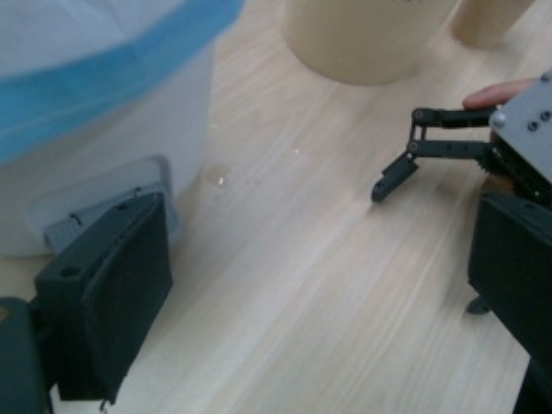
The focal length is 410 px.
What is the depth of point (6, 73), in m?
0.102
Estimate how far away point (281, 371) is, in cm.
23.4
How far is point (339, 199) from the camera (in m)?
0.302
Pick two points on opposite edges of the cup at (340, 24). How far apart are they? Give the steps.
Physical size ≈ 13.4 cm
Endpoints: (283, 24), (440, 24)
Size in pixels = 440 − 283 = 157 px
